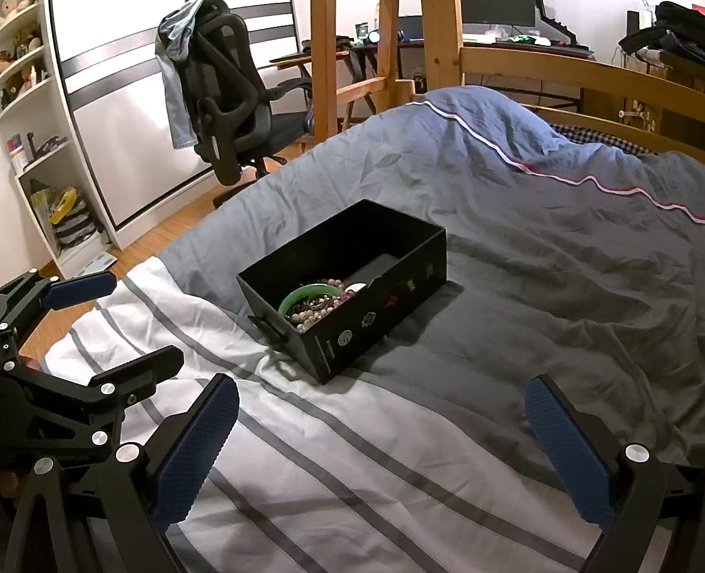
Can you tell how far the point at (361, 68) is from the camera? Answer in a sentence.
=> That's 1.632 meters.
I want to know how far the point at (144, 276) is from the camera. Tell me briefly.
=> Close to 0.347 meters.
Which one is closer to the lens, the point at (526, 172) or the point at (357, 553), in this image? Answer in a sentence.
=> The point at (357, 553) is closer to the camera.
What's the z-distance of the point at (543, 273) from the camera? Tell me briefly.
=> Roughly 0.321 meters from the viewpoint.
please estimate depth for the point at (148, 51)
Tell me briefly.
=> Close to 1.452 meters.
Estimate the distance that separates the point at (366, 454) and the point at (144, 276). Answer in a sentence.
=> It comes to 0.299 meters.
